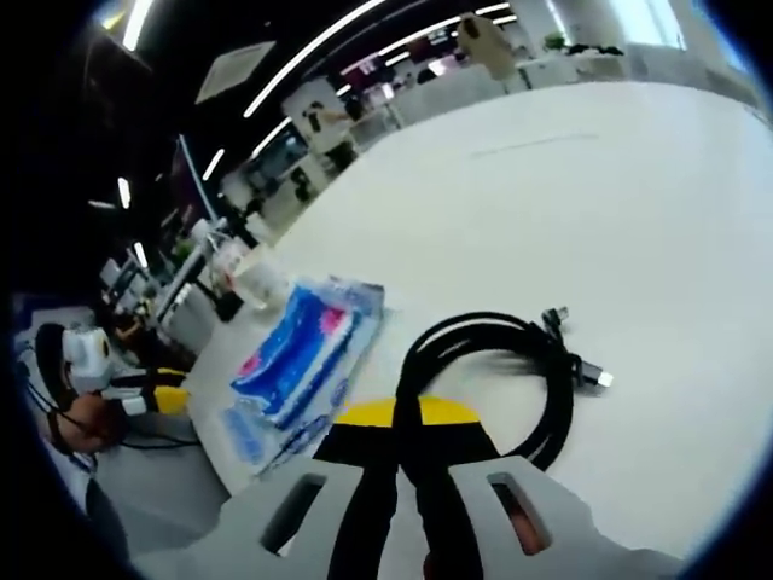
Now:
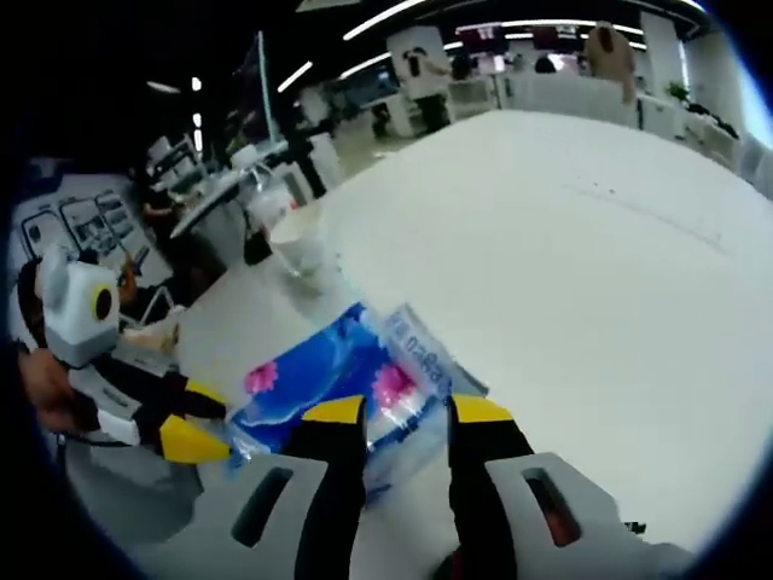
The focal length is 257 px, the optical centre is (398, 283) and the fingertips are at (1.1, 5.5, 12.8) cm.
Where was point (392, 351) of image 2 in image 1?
[326, 301]
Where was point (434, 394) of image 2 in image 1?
[356, 310]
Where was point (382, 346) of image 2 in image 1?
[316, 296]
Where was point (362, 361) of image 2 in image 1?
[306, 309]
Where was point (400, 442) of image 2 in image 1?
[345, 350]
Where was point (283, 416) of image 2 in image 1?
[264, 367]
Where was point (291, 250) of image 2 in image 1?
[250, 277]
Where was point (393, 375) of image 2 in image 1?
[329, 315]
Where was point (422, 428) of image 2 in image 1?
[355, 335]
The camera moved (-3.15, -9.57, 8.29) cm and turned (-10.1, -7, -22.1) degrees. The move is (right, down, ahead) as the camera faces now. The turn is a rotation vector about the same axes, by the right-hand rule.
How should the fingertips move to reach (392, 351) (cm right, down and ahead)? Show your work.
Same point in image 1: (326, 301)
Lens distortion: small
Corrected for the turn = (326, 301) rotated by (10.1, 7, 22.1) degrees = (365, 235)
Parallax in y = 235 - 351 = -116 px
Pixels from centre = 235 - 283 = -48 px
Depth = (focal length * move down - pixels from centre * move ahead) / parallax = (257 * (-9.57) - (-48) * 8.29) / (-116) = (-2459.49 - (-397.92)) / (-116) = -2061.57 / (-116) = 17.8 cm
Right of the camera = (x - centre x) * depth / focal length = (392 - 398) * 17.8 / 257 = -0.4 cm
Down from the camera = (y - centre y) * depth / focal length = (351 - 283) * 17.8 / 257 = 4.7 cm
Offset = (right, down, depth) - fingertips = (-0.4, 4.7, 17.8) - (1.1, 5.5, 12.8) = (-1.5, -0.8, 5.0) cm
Is that point where the fingertips would close? no
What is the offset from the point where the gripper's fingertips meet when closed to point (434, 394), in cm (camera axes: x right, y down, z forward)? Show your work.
Same point in image 1: (356, 310)
Lens distortion: small
Corrected for the turn = (356, 310) rotated by (10.1, 7, 22.1) degrees = (389, 254)
Parallax in y = 254 - 394 = -140 px
Pixels from centre = 254 - 283 = -29 px
Depth = (focal length * move down - pixels from centre * move ahead) / parallax = (257 * (-9.57) - (-29) * 8.29) / (-140) = (-2459.49 - (-240.41)) / (-140) = -2219.08 / (-140) = 15.9 cm
Right of the camera: about 2.4 cm
Down from the camera: about 7.4 cm
Offset = (right, down, depth) - fingertips = (2.4, 7.4, 15.9) - (1.1, 5.5, 12.8) = (1.3, 1.9, 3.1) cm
Is that point where the fingertips would close? no
